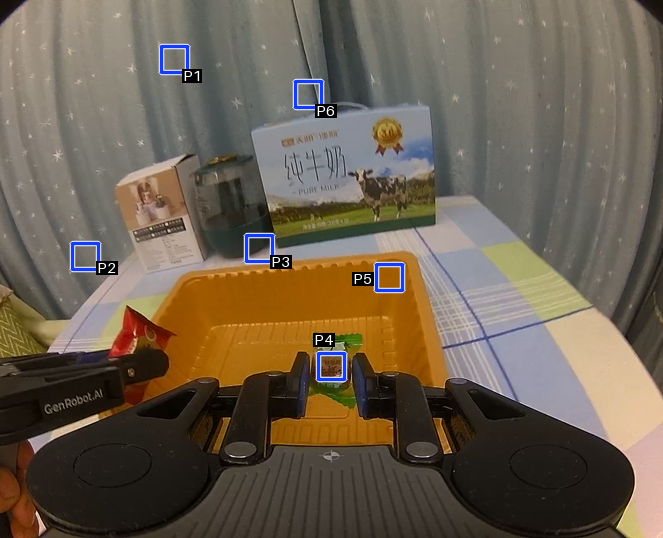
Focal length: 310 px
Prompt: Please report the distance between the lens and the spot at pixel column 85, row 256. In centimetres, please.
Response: The camera sees the spot at pixel column 85, row 256 at a depth of 74.7 centimeters.

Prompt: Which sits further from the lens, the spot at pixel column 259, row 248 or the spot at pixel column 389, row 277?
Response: Between the spot at pixel column 389, row 277 and the spot at pixel column 259, row 248, the object deeper in the scene is the spot at pixel column 259, row 248.

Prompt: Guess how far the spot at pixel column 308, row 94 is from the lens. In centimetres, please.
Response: The spot at pixel column 308, row 94 is at a depth of 51.1 centimeters.

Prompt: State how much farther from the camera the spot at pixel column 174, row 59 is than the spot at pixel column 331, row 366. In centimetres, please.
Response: The spot at pixel column 174, row 59 sits deeper in the scene than the spot at pixel column 331, row 366, by 34.9 centimeters.

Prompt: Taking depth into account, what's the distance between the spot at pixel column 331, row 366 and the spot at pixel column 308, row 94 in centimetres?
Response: A string stretched from the spot at pixel column 331, row 366 to the spot at pixel column 308, row 94 would measure 55.4 centimeters.

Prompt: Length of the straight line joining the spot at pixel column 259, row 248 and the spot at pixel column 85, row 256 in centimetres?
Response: As the crow flies, the spot at pixel column 259, row 248 to the spot at pixel column 85, row 256 is 69.0 centimeters.

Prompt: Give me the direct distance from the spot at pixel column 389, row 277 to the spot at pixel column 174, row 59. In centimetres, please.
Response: The estimated distance from the spot at pixel column 174, row 59 to the spot at pixel column 389, row 277 is 66.5 centimeters.

